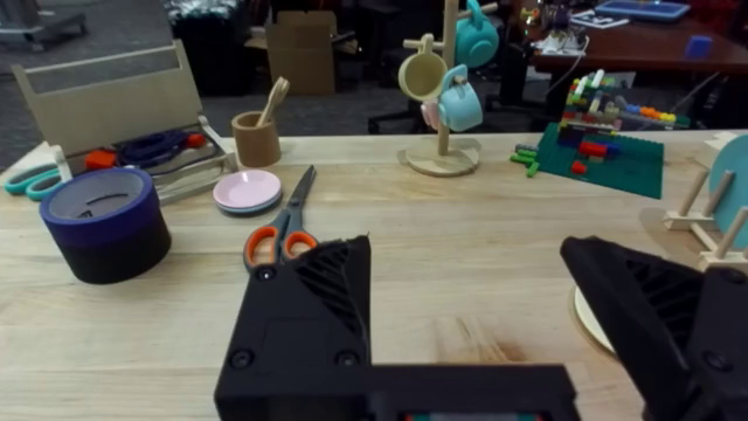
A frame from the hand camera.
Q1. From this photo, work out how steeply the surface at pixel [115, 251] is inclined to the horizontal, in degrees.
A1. 86°

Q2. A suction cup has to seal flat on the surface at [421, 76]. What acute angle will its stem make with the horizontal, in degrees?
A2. 8°

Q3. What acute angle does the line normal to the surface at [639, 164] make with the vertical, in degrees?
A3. 1°

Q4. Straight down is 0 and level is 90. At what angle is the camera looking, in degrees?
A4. 54°

